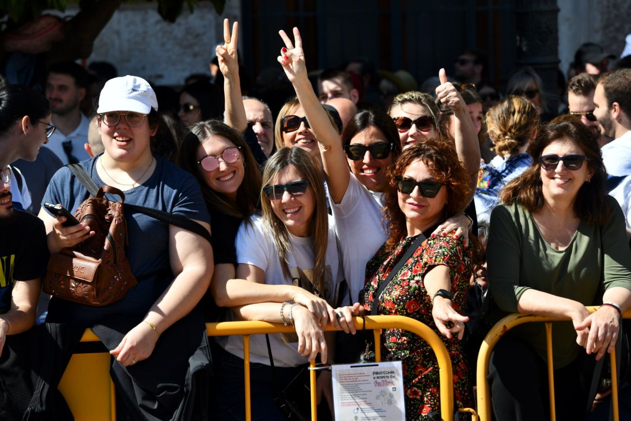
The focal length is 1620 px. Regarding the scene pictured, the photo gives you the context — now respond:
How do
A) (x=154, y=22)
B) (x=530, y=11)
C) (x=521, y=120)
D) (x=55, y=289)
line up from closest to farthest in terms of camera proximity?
1. (x=55, y=289)
2. (x=521, y=120)
3. (x=530, y=11)
4. (x=154, y=22)

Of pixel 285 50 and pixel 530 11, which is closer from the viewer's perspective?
pixel 285 50

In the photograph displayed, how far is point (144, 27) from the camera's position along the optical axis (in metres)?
20.4

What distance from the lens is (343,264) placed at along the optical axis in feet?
25.4

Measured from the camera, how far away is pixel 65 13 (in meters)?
19.7

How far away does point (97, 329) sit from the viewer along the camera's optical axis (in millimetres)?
6832

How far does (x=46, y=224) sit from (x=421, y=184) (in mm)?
1668

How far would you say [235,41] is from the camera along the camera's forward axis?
28.4ft

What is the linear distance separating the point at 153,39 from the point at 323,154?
13.1 m

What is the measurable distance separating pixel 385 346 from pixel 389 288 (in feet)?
0.90

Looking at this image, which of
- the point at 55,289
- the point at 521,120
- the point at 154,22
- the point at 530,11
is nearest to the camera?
the point at 55,289

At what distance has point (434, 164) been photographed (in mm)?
7289

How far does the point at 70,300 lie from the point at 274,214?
1130mm

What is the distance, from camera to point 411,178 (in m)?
7.27

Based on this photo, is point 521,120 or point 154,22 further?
point 154,22

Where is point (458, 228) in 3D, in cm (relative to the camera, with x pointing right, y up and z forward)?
(62, -8, 709)

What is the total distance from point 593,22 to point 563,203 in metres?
14.3

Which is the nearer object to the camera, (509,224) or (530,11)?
(509,224)

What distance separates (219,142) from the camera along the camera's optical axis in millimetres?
7852

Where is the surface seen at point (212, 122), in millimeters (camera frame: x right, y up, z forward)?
(-507, 433, 7926)

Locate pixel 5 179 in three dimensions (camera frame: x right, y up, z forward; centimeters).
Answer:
(-145, 14, 758)

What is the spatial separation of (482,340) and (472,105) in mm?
4076

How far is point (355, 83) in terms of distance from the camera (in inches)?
612
